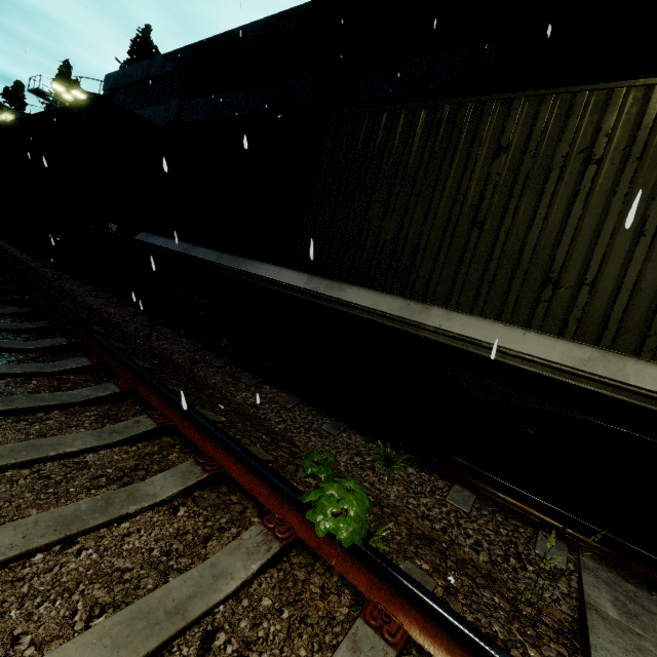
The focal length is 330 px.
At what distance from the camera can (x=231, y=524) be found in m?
2.16

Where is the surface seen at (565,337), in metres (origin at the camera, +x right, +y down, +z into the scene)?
(2.26, 0.08, 3.14)

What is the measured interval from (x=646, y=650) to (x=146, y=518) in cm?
315

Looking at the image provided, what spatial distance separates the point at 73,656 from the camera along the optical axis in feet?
4.10

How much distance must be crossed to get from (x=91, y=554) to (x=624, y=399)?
3.85m

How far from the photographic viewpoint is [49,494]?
2.00 meters

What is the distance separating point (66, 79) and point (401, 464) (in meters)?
51.9

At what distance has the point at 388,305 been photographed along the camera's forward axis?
4047mm

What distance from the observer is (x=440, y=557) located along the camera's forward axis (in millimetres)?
2445

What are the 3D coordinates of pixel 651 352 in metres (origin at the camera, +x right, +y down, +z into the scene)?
(2.75, 0.21, 2.79)

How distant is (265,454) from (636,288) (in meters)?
3.61

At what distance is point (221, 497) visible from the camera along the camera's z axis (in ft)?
7.77

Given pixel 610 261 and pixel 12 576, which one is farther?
pixel 610 261

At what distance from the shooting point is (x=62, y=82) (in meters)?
35.4

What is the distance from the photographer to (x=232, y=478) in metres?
2.60

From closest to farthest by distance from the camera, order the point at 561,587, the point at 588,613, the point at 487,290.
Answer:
the point at 588,613 < the point at 561,587 < the point at 487,290

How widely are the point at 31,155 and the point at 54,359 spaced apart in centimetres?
1907

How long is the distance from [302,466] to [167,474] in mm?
1218

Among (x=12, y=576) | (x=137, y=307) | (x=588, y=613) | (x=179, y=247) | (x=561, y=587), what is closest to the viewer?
(x=12, y=576)

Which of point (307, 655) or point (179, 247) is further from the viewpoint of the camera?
point (179, 247)

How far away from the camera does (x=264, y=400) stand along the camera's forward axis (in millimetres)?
4430

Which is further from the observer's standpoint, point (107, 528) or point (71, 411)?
point (71, 411)

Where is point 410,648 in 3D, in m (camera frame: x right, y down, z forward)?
(0.42, 1.63, 1.67)
